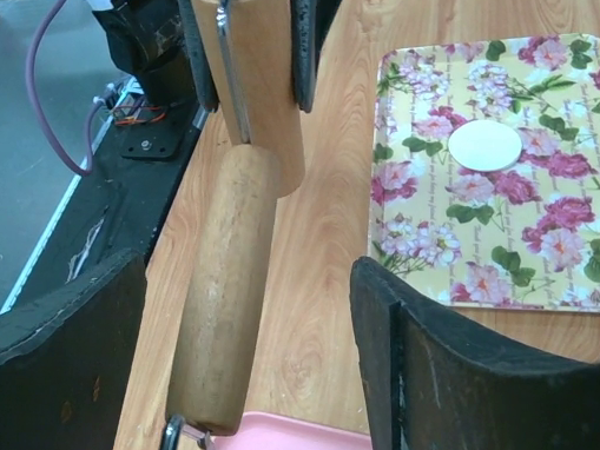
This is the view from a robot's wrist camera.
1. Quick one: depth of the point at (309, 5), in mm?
166 mm
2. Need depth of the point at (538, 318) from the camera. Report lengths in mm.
377 mm
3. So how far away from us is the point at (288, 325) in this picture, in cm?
40.8 cm
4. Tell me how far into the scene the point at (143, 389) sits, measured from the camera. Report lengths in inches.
15.8 in
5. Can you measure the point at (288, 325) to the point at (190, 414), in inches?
11.5 in
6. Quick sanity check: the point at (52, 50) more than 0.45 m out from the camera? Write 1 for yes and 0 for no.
1
